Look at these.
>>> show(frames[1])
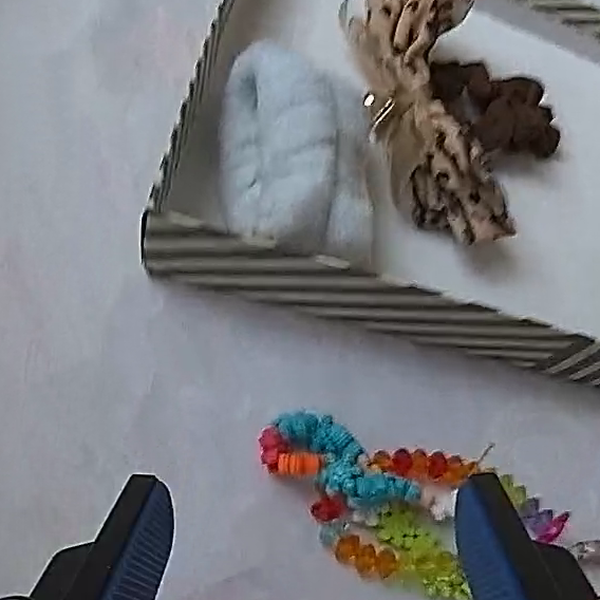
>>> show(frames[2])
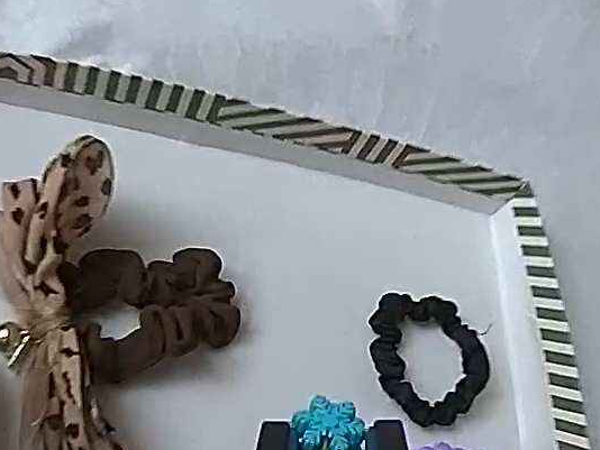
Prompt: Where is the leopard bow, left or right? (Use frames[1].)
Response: right

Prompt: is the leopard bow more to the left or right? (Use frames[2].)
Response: left

